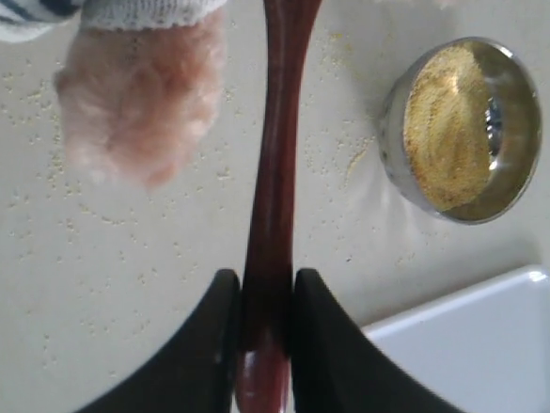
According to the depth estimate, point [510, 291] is 47.3cm from the camera.
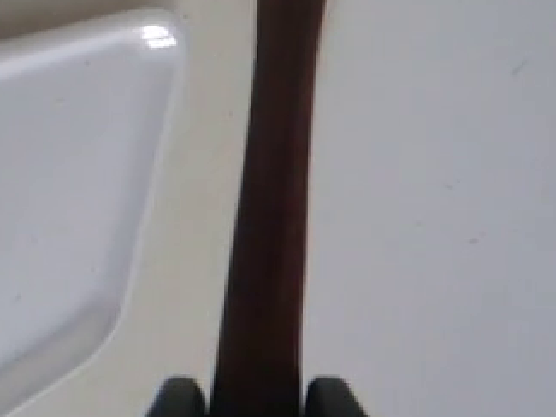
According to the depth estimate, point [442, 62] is 44.0cm from the camera.
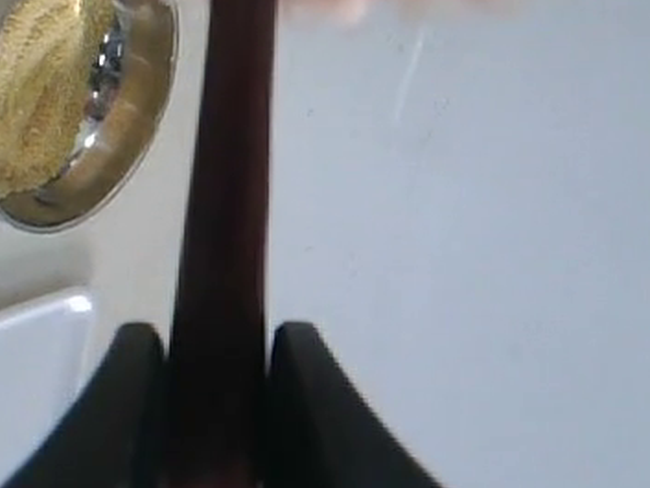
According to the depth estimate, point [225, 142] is 11.2cm from the camera.
